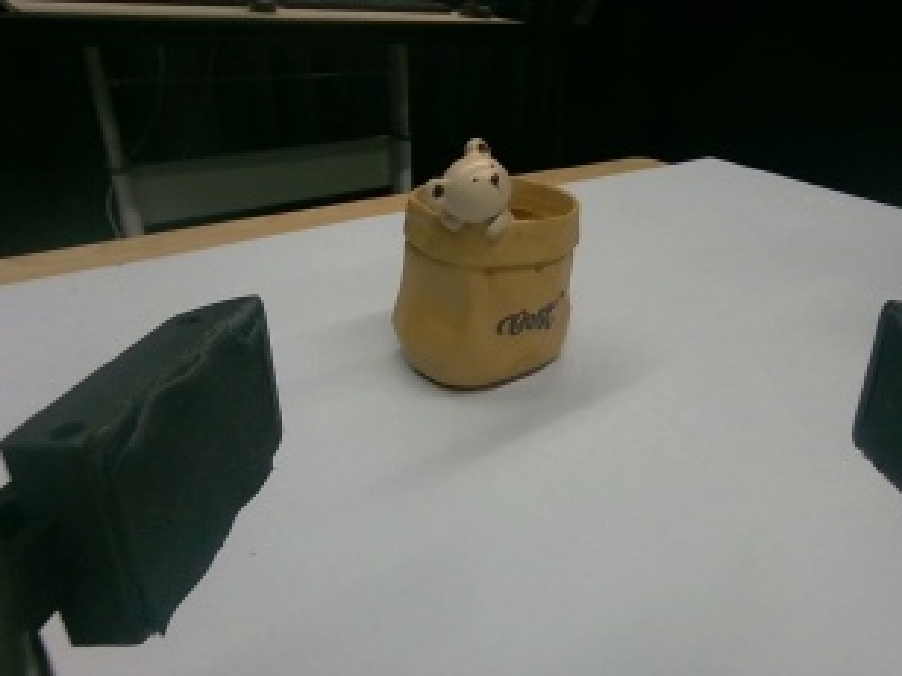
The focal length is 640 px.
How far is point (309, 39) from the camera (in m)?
1.11
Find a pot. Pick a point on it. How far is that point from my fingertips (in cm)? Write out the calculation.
Where the fingertips would meet: at (551, 325), depth: about 10.8 cm
Pot: at (489, 295), depth: about 26.6 cm
Ahead = object depth - fingertip depth = 26.6 - 10.8 = 15.8 cm
Right of the fingertips: about -1.9 cm
Down from the fingertips: about -1.9 cm
Straight-line distance = sqrt(ahead^2 + right^2 + down^2) = sqrt(15.8^2 + (-1.9)^2 + (-1.9)^2) = 16.0 cm
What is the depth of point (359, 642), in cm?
17.7
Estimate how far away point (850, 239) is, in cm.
51.7
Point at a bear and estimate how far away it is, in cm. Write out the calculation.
Location: (471, 186)
Opposite edges: (447, 224), (503, 167)
Apparent size = sqrt((503 - 447)^2 + (224 - 167)^2) = 80 px
Actual size: about 3.0 cm
Distance = focal length * actual size / apparent size = 640 * 3.0 / 80 = 24.0 cm
